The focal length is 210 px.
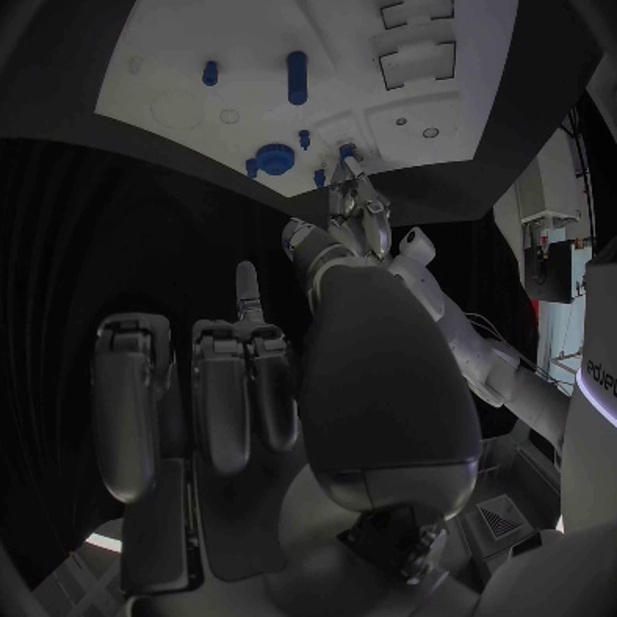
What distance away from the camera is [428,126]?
21.3cm

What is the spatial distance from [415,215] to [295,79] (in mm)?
636

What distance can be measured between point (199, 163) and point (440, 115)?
366mm

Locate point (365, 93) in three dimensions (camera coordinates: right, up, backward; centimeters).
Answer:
(6.6, 19.2, -18.3)

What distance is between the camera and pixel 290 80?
12.9 cm

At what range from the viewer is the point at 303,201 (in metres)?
0.514

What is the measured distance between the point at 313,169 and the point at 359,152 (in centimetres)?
9.2

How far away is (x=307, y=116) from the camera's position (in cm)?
22.1

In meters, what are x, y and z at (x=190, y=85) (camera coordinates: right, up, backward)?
(-0.119, 0.181, -0.144)

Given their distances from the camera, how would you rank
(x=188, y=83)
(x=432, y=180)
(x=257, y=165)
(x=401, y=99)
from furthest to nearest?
(x=432, y=180)
(x=257, y=165)
(x=401, y=99)
(x=188, y=83)

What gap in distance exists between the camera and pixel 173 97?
15.1cm

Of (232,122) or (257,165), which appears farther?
(257,165)

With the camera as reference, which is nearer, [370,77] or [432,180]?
[370,77]

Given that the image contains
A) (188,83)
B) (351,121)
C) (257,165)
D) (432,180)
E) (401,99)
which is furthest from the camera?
(432,180)

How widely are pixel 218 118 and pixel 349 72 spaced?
157 millimetres

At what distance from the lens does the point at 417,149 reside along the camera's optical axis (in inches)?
10.80

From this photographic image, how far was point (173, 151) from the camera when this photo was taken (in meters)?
0.242

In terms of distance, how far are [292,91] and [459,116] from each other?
8.93 inches

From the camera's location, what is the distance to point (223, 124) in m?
0.212

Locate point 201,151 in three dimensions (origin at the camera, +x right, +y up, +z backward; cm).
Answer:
(-15.8, 18.7, -25.3)

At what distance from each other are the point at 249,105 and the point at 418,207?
1.803ft

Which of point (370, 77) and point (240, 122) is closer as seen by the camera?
point (370, 77)

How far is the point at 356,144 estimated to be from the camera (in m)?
0.274
